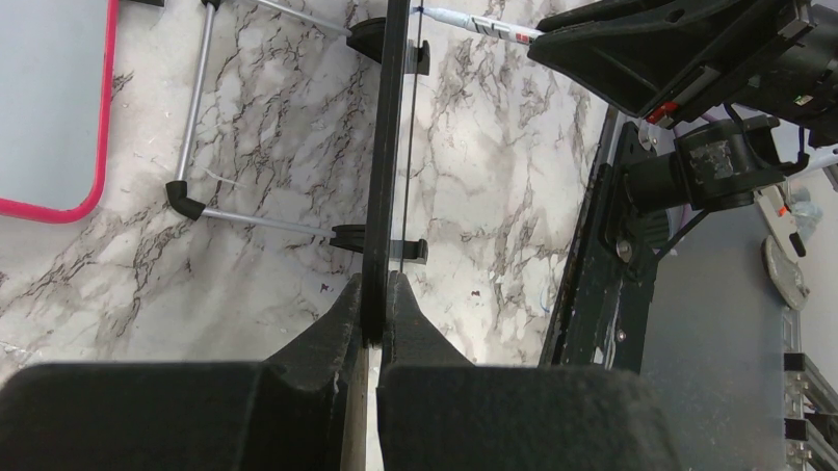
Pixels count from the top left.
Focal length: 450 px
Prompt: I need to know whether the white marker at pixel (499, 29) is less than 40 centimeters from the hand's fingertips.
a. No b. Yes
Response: b

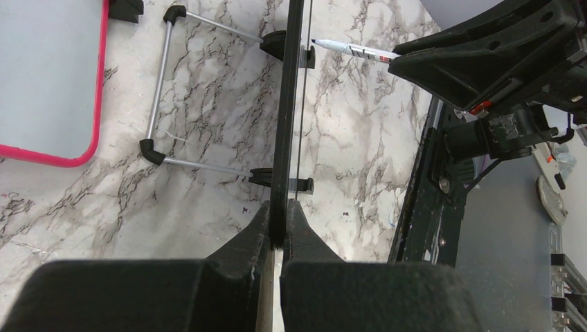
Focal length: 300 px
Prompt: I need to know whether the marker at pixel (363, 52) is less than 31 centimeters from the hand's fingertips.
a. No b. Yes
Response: b

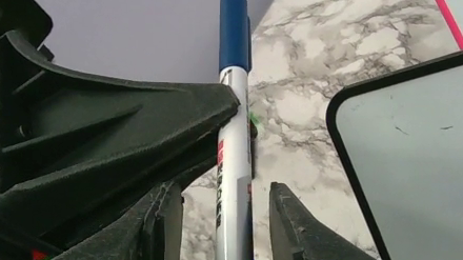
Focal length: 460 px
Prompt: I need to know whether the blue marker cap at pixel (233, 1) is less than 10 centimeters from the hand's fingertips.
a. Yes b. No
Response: a

